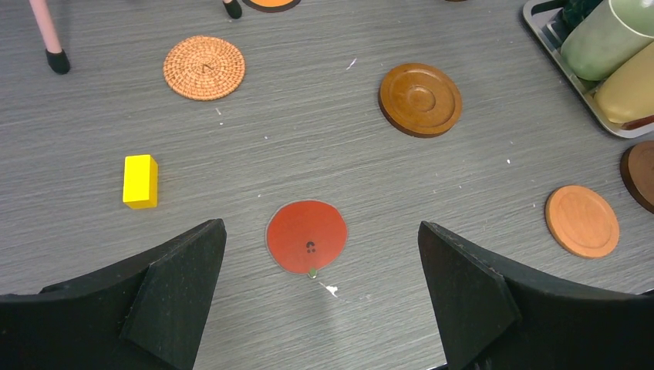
the smiley coaster seen at (307, 227) width, estimated (inches): 3
Euclidean distance the smiley coaster seen at (307, 227) to the orange-tan coaster seen at (580, 215) (inches): 13
longest side of the small yellow block seen at (142, 167) (inches): 2
